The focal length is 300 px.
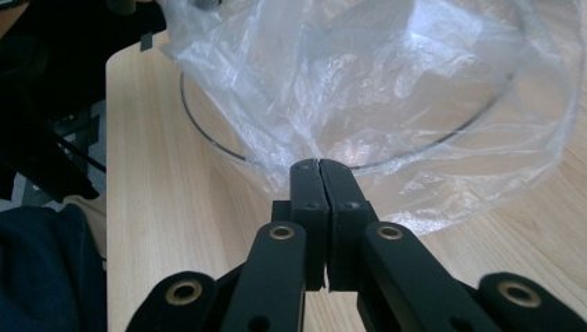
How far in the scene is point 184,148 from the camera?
35.0 centimetres

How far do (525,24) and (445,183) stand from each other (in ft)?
0.734

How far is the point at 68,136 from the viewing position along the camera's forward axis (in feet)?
4.634

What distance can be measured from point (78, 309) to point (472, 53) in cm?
45.1

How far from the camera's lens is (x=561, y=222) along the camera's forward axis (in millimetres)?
223

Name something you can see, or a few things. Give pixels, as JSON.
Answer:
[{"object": "film", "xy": [386, 89]}]

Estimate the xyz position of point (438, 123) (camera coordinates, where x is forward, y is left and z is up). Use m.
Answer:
(0.282, -0.137, 0.039)

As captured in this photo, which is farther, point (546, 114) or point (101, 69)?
point (101, 69)

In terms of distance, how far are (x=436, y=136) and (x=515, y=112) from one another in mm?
79

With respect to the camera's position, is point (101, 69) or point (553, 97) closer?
point (553, 97)

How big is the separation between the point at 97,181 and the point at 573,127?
1398 mm

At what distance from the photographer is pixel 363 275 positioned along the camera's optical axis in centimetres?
7.7

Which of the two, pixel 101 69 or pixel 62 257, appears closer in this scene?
pixel 62 257

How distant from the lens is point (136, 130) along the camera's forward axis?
0.387m

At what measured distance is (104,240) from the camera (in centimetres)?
32.4

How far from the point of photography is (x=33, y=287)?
0.865 ft

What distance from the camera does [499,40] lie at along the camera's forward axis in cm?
31.6

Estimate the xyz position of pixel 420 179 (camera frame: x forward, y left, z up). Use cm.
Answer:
(25.5, -10.8, -1.1)
